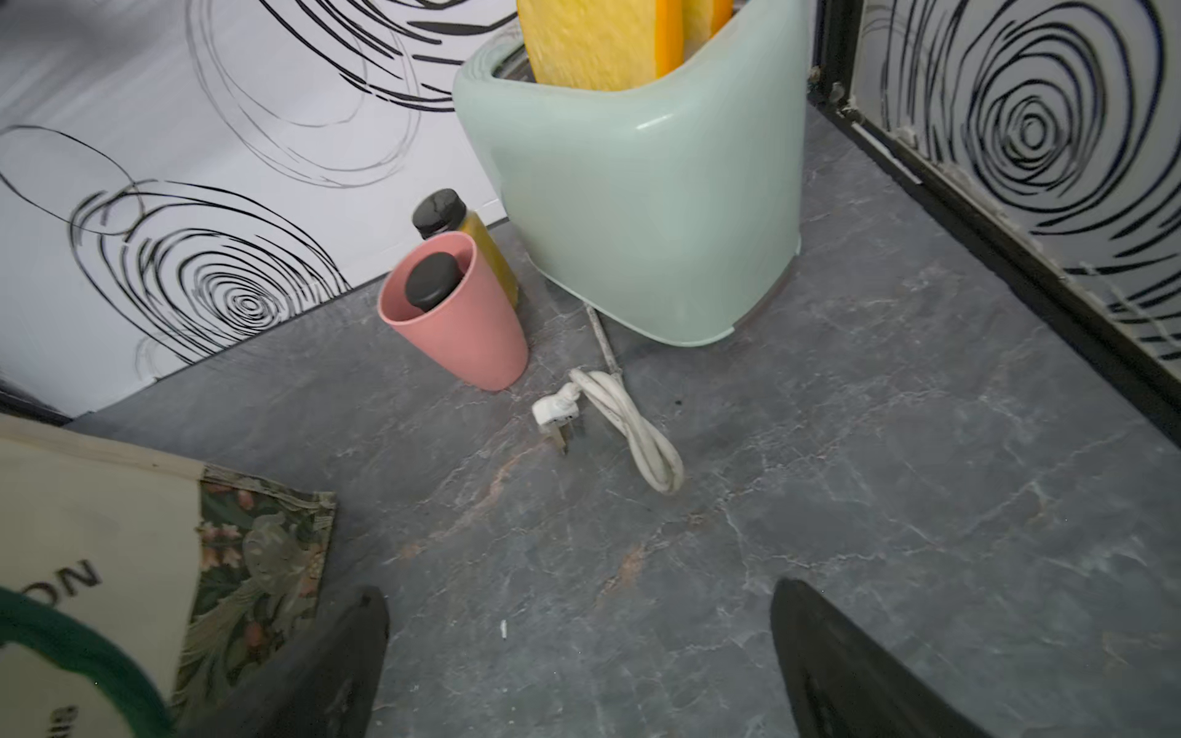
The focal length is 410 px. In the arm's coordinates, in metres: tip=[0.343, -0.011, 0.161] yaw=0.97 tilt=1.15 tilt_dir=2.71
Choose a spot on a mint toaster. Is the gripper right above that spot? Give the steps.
Mint toaster: pixel (651, 210)
Where the gripper would land: (685, 660)
Offset right in the image ≈ 0.027 m, ignoring height (the point only appears left of the landing spot because of the viewpoint)
Offset up in the image ≈ 0.168 m
Image right, in the arm's axes = (cos(yaw), sin(yaw)) = (cos(0.97), sin(0.97)) = (0.565, 0.825)
Image up, in the arm's axes = (-sin(yaw), cos(yaw)) = (-0.825, 0.565)
Move = offset right × image right + offset up × image up = 0.027 × (0.565, 0.825) + 0.168 × (-0.825, 0.565) = (-0.123, 0.117) m
Target = tip + move = (0.343, -0.011) + (-0.123, 0.117) = (0.220, 0.106) m
Length of the move = √((-0.123)² + 0.117²) = 0.170 m
Lined up (within 0.02 m)? 0.170 ≥ 0.02, so no
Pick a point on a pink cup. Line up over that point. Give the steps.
Pink cup: pixel (457, 320)
Where the gripper would land: (685, 660)
Offset right in the image ≈ -0.106 m
Offset up in the image ≈ 0.167 m
Image right, in the arm's axes = (cos(yaw), sin(yaw)) = (cos(0.97), sin(0.97)) = (0.565, 0.825)
Image up, in the arm's axes = (-sin(yaw), cos(yaw)) = (-0.825, 0.565)
Move = offset right × image right + offset up × image up = -0.106 × (0.565, 0.825) + 0.167 × (-0.825, 0.565) = (-0.198, 0.007) m
Target = tip + move = (0.343, -0.011) + (-0.198, 0.007) = (0.145, -0.004) m
Length of the move = √((-0.198)² + 0.007²) = 0.198 m
Lined up before the move (within 0.02 m)? 0.198 ≥ 0.02, so no
